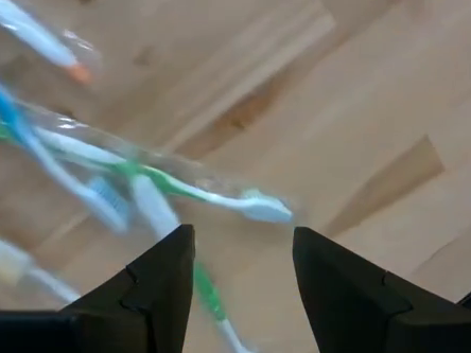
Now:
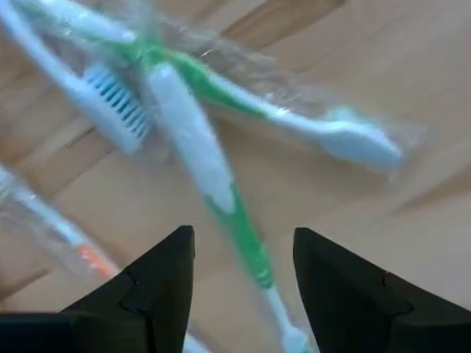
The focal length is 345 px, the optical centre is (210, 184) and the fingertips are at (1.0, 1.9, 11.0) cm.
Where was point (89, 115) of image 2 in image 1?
[91, 210]
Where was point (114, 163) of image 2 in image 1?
[104, 241]
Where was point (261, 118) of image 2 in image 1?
[204, 201]
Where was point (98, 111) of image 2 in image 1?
[98, 207]
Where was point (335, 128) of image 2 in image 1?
[251, 203]
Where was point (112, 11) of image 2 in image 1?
[108, 145]
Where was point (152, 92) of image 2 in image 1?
[135, 192]
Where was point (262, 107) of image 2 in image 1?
[204, 194]
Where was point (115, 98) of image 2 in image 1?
[110, 198]
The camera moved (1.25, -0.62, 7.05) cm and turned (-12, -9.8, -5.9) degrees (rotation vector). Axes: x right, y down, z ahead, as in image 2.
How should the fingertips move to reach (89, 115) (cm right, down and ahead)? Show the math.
Match in image 1: (91, 210)
Lens distortion: small
With the camera's turn undone = (91, 210) rotated by (12, 9.8, 5.9) degrees = (155, 129)
Parallax in x = 155 - 89 = 66 px
Pixels from centre = 155 - 210 = -55 px
Depth = (focal length * move right - pixels from centre * move ahead) / parallax = (345 * 1.25 - (-55) * 7.05) / 66 = (431.25 - (-387.75)) / 66 = 819 / 66 = 12.4 cm
Right of the camera = (x - centre x) * depth / focal length = (89 - 210) * 12.4 / 345 = -4.3 cm
Down from the camera = (y - centre y) * depth / focal length = (115 - 184) * 12.4 / 345 = -2.5 cm
From the fingertips = (right, down, depth) - fingertips = (-4.3, -2.5, 12.4) - (1.0, 1.9, 11.0) = (-5.3, -4.4, 1.4) cm
Between the fingers? no
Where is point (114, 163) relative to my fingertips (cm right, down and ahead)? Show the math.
Match in image 1: (104, 241)
Lens distortion: small
With the camera's turn undone = (104, 241) rotated by (12, 9.8, 5.9) degrees = (165, 160)
Parallax in x = 165 - 114 = 51 px
Pixels from centre = 165 - 210 = -45 px
Depth = (focal length * move right - pixels from centre * move ahead) / parallax = (345 * 1.25 - (-45) * 7.05) / 51 = (431.25 - (-317.25)) / 51 = 748.5 / 51 = 14.7 cm
Right of the camera = (x - centre x) * depth / focal length = (114 - 210) * 14.7 / 345 = -4.1 cm
Down from the camera = (y - centre y) * depth / focal length = (163 - 184) * 14.7 / 345 = -0.9 cm
From the fingertips = (right, down, depth) - fingertips = (-4.1, -0.9, 14.7) - (1.0, 1.9, 11.0) = (-5.1, -2.8, 3.7) cm
Between the fingers? no
